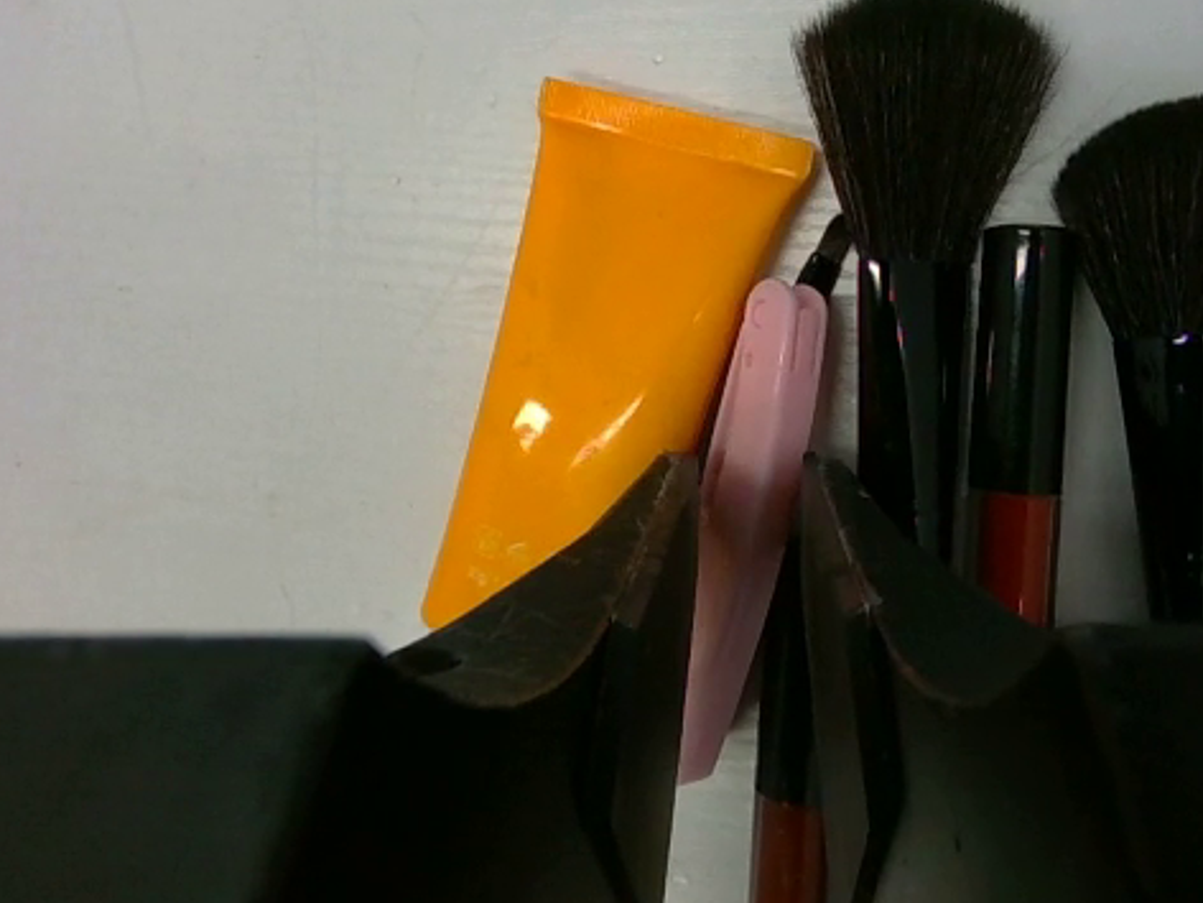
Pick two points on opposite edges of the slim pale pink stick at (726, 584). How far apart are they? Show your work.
Real span ≈ 7.6 cm
Edges: (682, 784), (794, 286)
Span in pixels = √((794 - 682)² + (784 - 286)²) = 510 px
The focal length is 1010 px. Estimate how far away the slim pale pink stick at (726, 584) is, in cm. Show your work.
Distance from the camera = focal length · real span / span in pixels = 1010 · 7.6 / 510 = 15.1 cm
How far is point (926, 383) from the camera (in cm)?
14.6
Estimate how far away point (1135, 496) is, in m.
0.14
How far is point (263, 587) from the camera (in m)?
0.18
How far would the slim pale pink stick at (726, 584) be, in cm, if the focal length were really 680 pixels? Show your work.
Distance from the camera = focal length · real span / span in pixels = 680 · 7.6 / 510 = 10.1 cm
